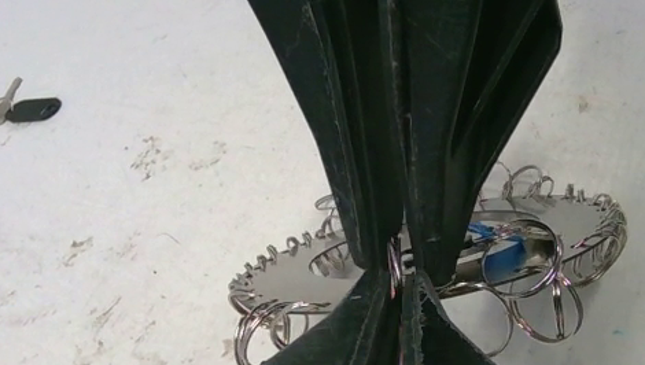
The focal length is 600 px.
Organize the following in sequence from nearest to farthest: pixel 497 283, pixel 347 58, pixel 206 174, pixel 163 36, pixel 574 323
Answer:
pixel 347 58, pixel 497 283, pixel 574 323, pixel 206 174, pixel 163 36

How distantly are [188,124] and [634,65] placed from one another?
0.27 meters

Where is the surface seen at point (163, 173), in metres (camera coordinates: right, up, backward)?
(-0.095, 0.005, -0.383)

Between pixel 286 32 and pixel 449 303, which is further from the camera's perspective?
pixel 449 303

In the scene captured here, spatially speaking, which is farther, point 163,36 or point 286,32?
point 163,36

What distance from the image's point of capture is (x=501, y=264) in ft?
0.56

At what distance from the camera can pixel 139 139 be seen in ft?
1.36

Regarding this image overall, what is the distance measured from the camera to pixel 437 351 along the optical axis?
88 mm

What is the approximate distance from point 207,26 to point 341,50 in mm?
356

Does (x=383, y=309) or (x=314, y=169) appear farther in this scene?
(x=314, y=169)

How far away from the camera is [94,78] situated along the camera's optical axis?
486 millimetres

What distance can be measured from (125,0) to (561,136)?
40.9cm

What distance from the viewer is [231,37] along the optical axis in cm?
44.8

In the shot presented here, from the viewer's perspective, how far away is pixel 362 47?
0.14m

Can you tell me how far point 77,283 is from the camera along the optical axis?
355mm

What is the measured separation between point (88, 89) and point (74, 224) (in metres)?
0.13

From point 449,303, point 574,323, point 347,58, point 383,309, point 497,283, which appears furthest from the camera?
point 449,303

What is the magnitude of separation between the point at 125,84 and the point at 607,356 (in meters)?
0.38

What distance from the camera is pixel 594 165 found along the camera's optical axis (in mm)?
262

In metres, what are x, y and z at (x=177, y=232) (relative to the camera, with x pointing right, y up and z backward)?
(-0.079, -0.028, -0.347)

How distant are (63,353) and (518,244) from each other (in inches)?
10.04

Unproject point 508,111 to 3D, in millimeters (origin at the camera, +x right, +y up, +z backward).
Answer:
(52, 20, -161)

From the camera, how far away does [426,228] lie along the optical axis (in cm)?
14.1
